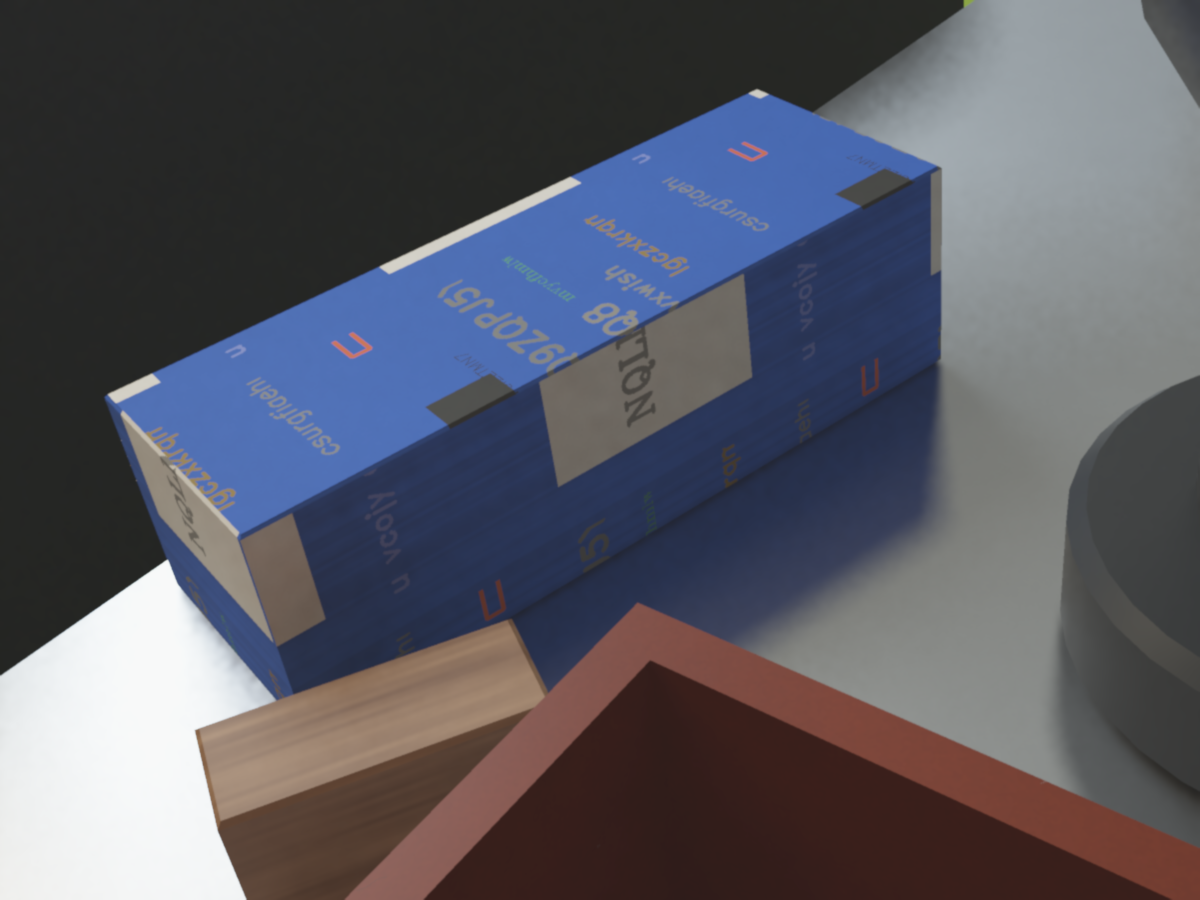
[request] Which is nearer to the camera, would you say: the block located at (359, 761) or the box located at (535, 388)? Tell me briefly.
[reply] That's the block.
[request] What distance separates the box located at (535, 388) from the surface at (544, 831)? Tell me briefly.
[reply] The distance is about 7.0 in.
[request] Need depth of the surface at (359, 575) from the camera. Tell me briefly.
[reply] Somewhere near 14.2 in.
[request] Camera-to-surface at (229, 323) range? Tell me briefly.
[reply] It's 26.0 in away.
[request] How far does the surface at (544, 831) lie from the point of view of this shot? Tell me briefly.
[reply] 7.9 in from the camera.
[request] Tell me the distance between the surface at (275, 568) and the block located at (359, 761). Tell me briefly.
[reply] Around 2.0 in.
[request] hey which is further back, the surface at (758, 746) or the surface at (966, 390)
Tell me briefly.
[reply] The surface at (966, 390), it's more distant.
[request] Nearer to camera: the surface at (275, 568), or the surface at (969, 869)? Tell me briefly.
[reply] The surface at (969, 869) is closer to the camera.
